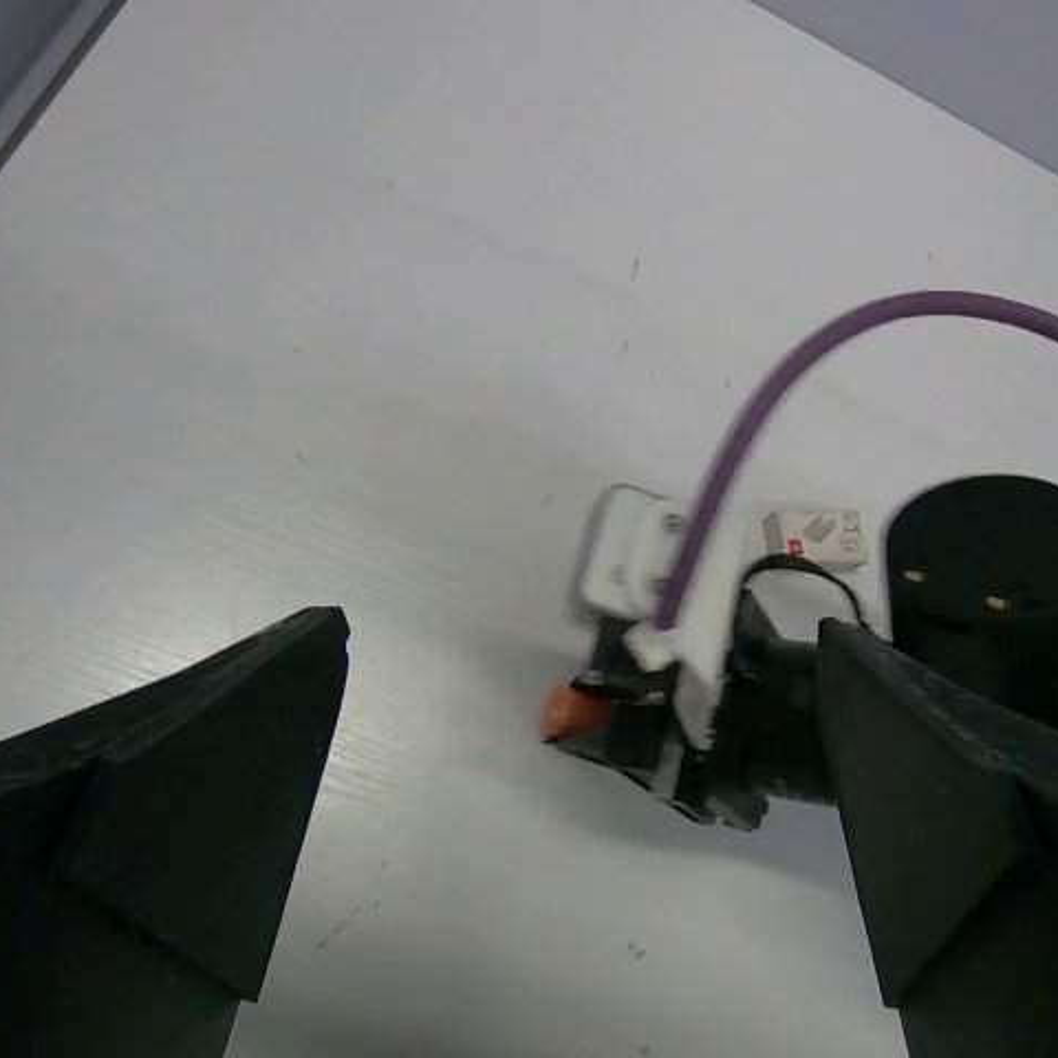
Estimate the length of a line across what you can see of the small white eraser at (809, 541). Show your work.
Actual size ≈ 5.7 cm
Endpoints: (765, 541), (865, 541)
Size in the image = 865 - 765 = 100 px
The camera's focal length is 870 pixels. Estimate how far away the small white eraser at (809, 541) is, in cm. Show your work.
Distance = focal length * actual size / size in the image = 870 * 5.7 / 100 = 49.6 cm
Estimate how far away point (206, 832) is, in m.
0.100
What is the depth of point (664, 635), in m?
0.236
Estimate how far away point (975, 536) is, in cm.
22.5
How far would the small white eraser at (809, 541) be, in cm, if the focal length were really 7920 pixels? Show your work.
Distance = focal length * actual size / size in the image = 7920 * 5.7 / 100 = 451.4 cm
